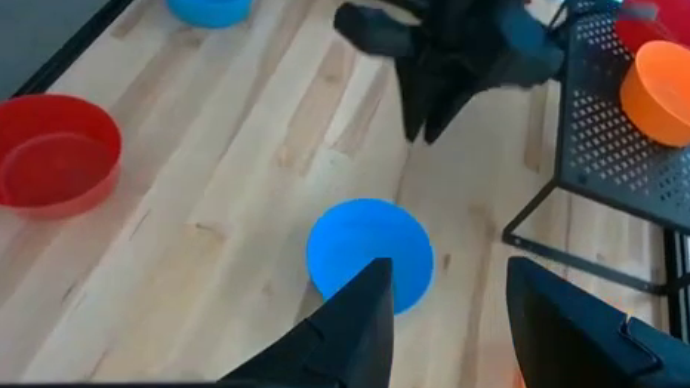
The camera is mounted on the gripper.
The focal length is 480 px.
Q: For alignment with the black perforated tray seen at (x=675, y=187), would you move the gripper left or right?
A: right
Q: Teleop check — nudging the hand 70 cm forward, would it still be short of the black perforated tray?
A: no
